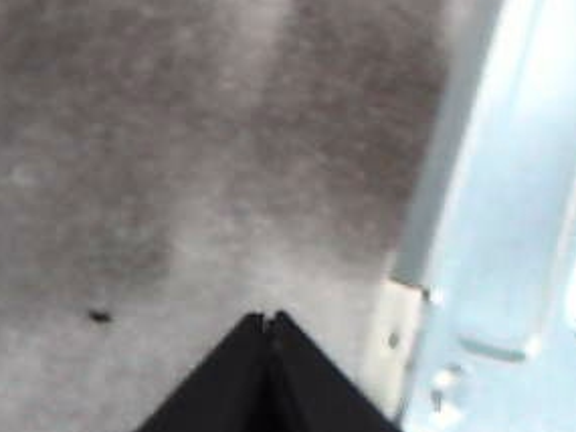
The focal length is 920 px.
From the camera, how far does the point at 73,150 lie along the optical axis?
0.135 meters

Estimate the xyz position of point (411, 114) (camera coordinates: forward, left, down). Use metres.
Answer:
(0.176, -0.024, -0.020)

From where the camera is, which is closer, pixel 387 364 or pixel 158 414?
pixel 158 414

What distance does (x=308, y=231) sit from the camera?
16.5cm

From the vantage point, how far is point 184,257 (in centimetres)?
15.1

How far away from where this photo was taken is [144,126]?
142 mm

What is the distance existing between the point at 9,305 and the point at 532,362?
83mm

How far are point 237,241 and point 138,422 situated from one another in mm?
34

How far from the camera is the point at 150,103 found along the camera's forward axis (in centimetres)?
14.2

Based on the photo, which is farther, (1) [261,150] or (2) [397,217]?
(2) [397,217]

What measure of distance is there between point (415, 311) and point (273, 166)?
0.036m

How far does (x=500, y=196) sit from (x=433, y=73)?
0.133ft

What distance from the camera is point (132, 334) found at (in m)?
0.147

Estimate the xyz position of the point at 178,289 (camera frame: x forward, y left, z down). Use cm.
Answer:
(15.1, 1.8, 1.2)

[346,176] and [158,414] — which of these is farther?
[346,176]

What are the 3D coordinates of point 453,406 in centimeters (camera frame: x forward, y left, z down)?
(14.4, -2.5, 2.9)

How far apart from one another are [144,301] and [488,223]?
0.183 feet

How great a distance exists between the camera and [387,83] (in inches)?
6.72

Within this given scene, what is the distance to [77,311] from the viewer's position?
0.462 ft

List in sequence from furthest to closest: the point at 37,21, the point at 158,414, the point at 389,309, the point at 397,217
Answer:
the point at 397,217 > the point at 389,309 > the point at 37,21 > the point at 158,414

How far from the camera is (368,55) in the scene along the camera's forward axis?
0.167 meters

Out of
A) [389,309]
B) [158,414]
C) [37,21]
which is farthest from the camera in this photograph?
[389,309]

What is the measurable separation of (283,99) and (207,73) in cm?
1.6
